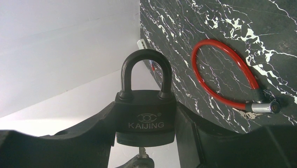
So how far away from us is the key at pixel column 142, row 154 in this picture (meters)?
The distance between the lens and the key at pixel column 142, row 154 is 0.177 meters.
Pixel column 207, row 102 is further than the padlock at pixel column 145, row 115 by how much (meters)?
Pixel column 207, row 102 is more remote from the camera than the padlock at pixel column 145, row 115 by 0.370 meters.
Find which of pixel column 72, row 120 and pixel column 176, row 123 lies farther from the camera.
Of pixel column 72, row 120 and pixel column 176, row 123, the more remote from the camera is pixel column 72, row 120.
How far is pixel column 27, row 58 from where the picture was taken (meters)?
The range from the camera to pixel column 27, row 58 is 0.626 meters.
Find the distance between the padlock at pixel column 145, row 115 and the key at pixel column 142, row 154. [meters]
Measured point to point, the padlock at pixel column 145, row 115 and the key at pixel column 142, row 154 are 0.073 meters apart.
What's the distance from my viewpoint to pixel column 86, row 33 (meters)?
In this image, the depth of pixel column 86, row 33 is roughly 0.662 meters.
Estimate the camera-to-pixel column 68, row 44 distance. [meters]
The distance from the camera to pixel column 68, row 44 is 0.664 meters.
